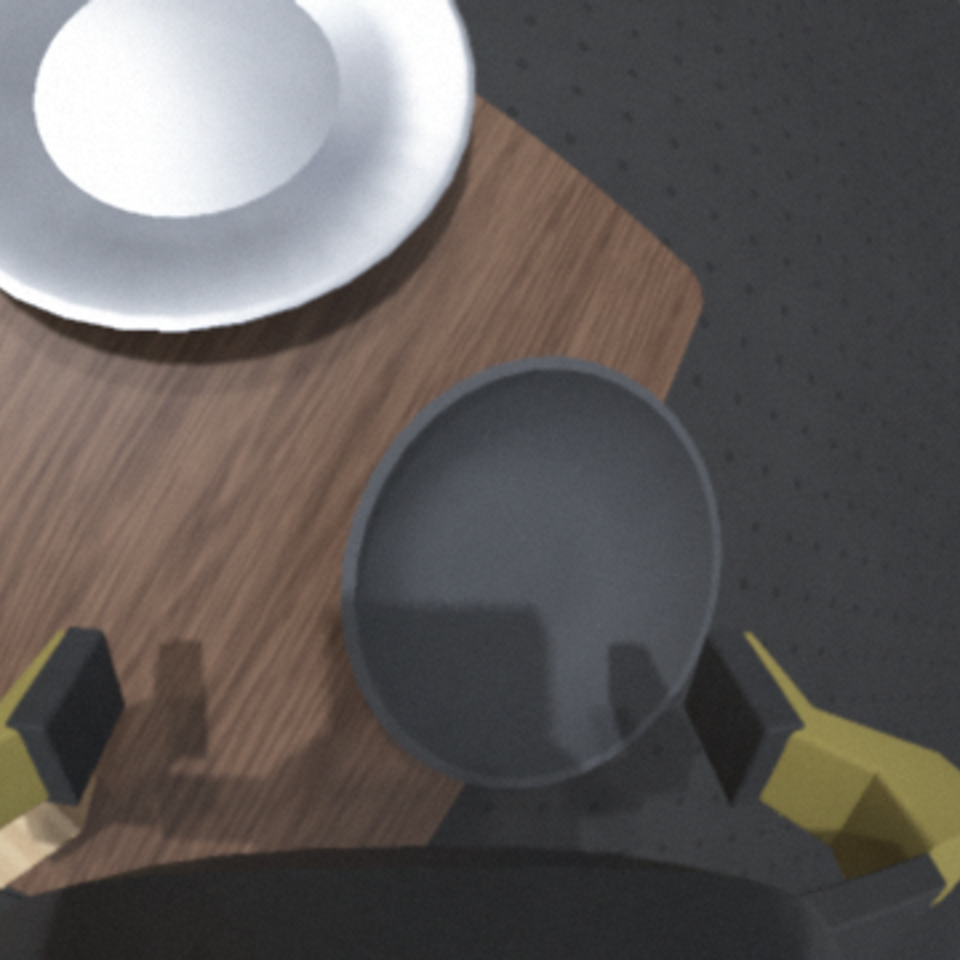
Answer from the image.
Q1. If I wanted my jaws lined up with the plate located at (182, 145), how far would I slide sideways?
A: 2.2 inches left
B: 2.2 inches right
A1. A

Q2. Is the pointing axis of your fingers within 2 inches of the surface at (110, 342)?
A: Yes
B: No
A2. B

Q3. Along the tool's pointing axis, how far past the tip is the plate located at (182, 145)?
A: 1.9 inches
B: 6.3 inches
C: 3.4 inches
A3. C

